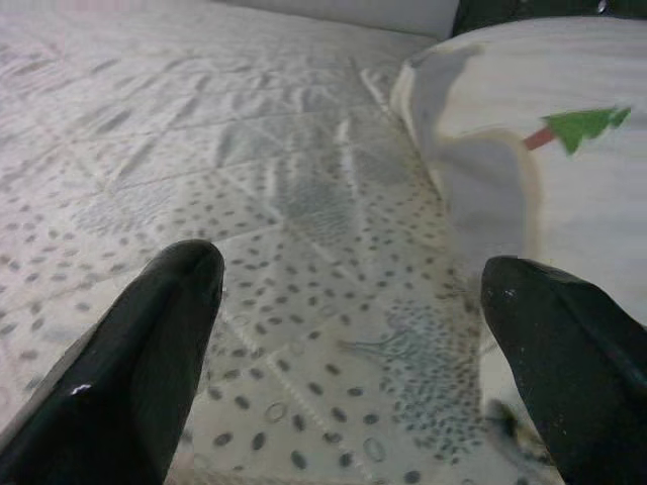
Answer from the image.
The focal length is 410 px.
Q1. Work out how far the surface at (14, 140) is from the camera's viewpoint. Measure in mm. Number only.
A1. 368

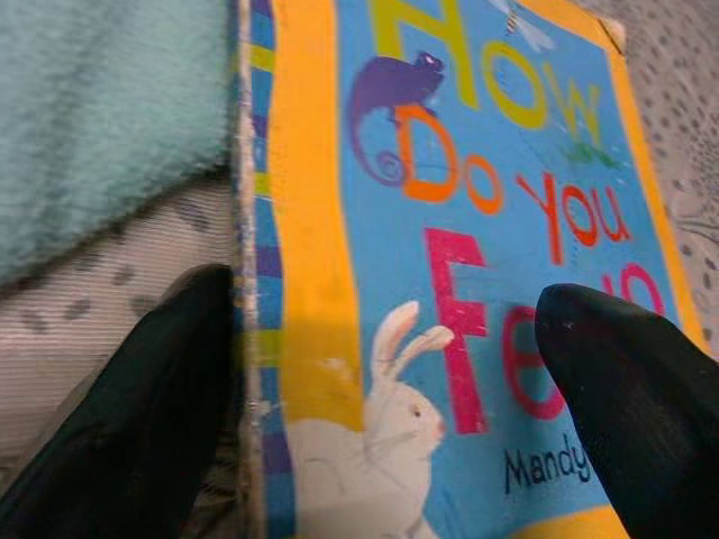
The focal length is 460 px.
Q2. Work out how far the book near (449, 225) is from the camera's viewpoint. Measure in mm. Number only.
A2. 106

